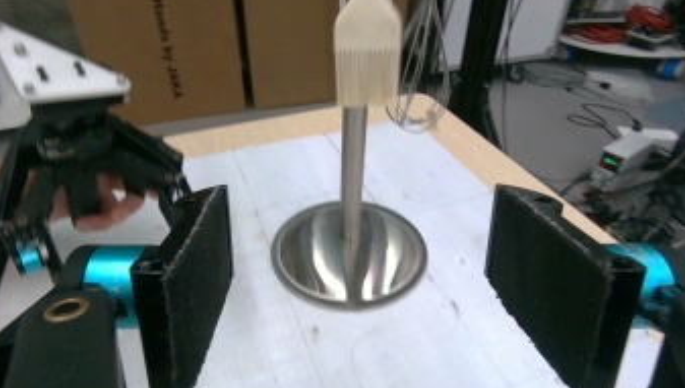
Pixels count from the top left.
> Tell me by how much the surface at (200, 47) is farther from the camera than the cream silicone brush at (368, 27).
That's about 153 cm.
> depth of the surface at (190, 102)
194 cm.
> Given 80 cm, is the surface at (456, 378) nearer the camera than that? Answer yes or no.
Yes.
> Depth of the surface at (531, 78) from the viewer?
About 236 cm.
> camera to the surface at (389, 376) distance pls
Approximately 32 cm.
